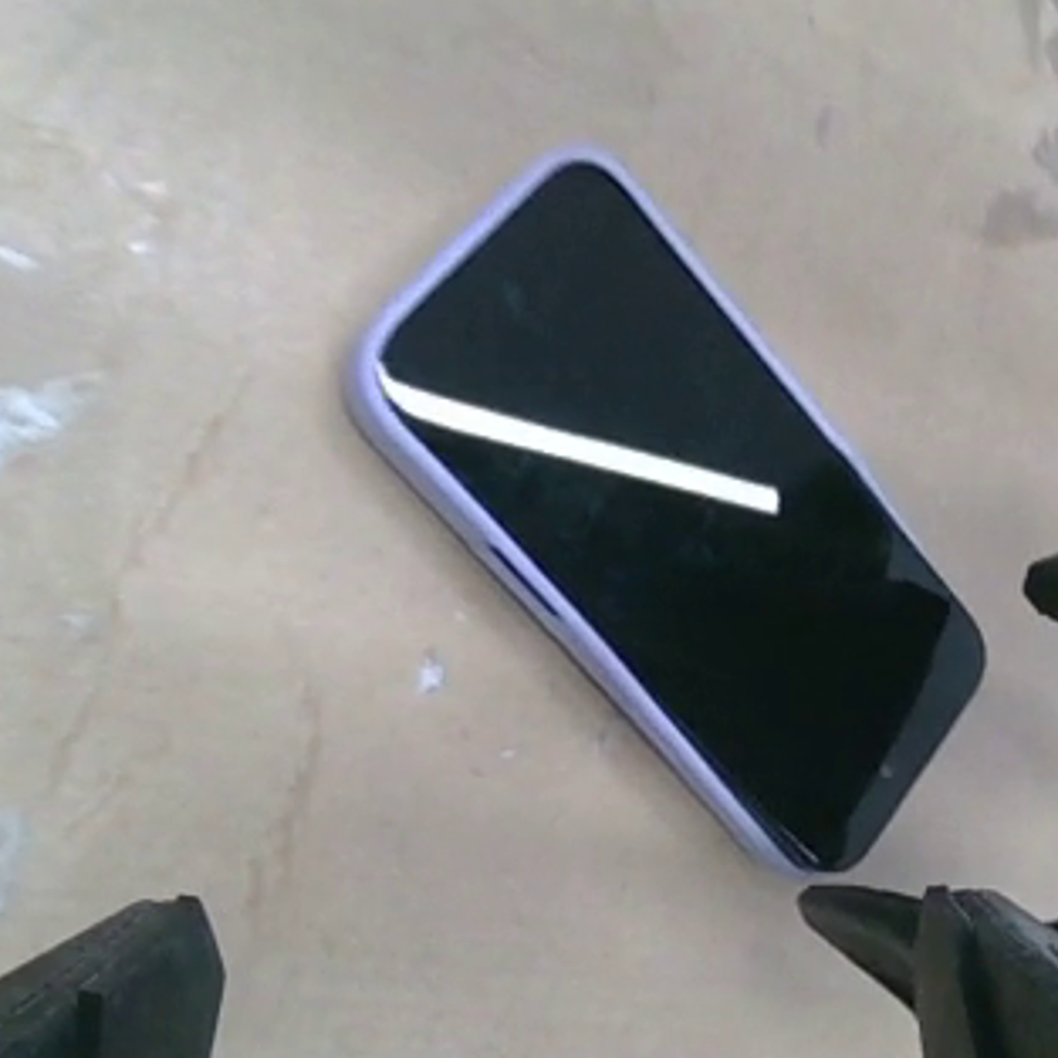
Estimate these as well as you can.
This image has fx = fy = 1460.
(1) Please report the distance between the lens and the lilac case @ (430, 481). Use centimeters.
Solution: roughly 26.5 cm
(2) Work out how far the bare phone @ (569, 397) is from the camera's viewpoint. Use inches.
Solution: roughly 10.9 in
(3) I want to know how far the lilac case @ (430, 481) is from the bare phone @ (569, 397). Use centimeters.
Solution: roughly 3.2 cm
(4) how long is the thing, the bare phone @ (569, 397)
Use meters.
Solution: roughly 0.148 m
